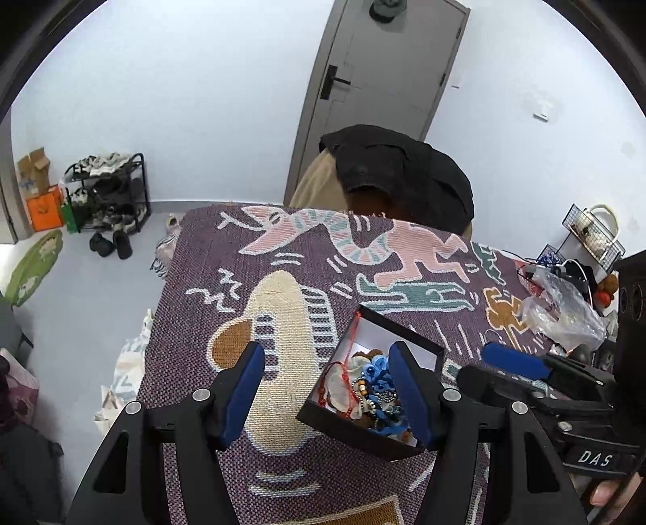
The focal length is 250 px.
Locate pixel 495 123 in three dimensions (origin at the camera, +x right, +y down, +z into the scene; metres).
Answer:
(0.900, -0.831, 0.885)

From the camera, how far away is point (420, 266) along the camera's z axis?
425mm

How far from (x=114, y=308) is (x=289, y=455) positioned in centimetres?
126.4

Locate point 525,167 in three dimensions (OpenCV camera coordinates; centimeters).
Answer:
(92.6, -52.2, 77.8)

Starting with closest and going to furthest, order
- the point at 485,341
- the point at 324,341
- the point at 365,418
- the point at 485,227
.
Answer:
1. the point at 365,418
2. the point at 324,341
3. the point at 485,341
4. the point at 485,227

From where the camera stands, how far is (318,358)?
0.26m

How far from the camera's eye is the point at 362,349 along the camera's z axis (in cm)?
27.3

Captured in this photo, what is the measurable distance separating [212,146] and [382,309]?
4.952 feet

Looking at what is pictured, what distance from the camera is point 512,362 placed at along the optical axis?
13.3 cm

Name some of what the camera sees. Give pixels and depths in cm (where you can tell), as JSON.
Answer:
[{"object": "black jewelry box", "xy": [378, 442], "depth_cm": 16.3}, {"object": "clear plastic bag", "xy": [561, 307]}, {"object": "black jacket", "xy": [400, 170], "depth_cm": 57.8}, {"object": "shoe rack", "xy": [107, 198]}]

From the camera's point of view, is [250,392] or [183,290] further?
[183,290]

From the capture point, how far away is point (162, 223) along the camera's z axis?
1.41 m

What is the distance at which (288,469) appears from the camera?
16.6 centimetres

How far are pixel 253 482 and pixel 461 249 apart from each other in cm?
54.2

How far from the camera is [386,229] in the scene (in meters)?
0.43

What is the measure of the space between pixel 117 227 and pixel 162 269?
54.09 inches

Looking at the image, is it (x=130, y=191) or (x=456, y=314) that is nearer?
(x=456, y=314)

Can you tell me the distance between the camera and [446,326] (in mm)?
333
